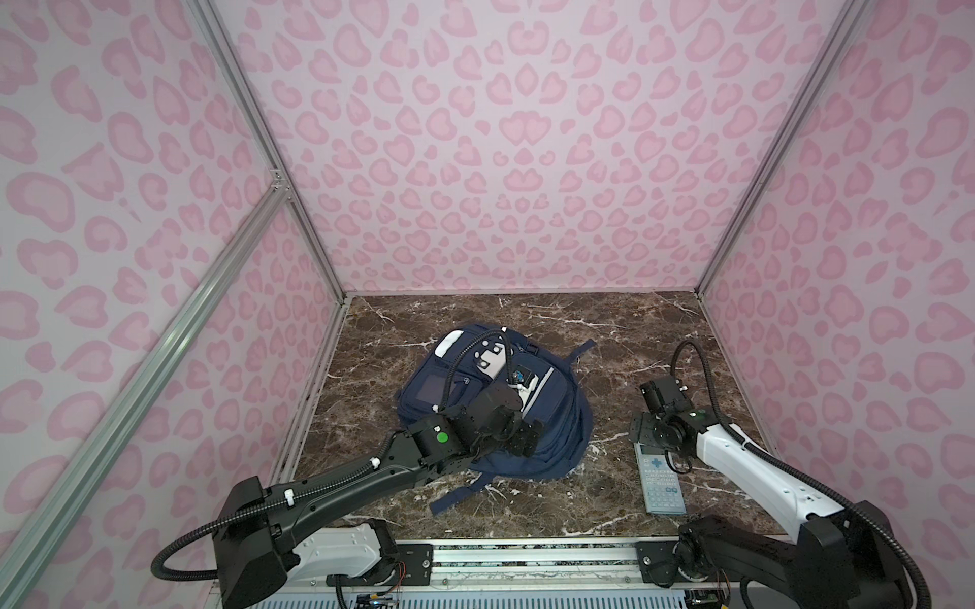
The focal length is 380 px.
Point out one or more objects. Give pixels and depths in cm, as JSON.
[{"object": "aluminium front rail frame", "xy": [489, 569], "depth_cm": 74.9}, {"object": "aluminium diagonal frame bar", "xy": [204, 280], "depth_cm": 71.0}]
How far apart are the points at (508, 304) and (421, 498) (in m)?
0.612
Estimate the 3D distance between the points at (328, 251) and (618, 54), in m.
0.912
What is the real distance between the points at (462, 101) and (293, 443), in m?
0.916
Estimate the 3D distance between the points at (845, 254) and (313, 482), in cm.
102.1
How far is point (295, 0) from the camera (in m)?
0.713
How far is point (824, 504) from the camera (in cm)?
44.0
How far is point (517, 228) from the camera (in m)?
1.089
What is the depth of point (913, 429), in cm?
64.6
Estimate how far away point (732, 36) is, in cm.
75.4
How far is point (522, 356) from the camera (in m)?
0.998
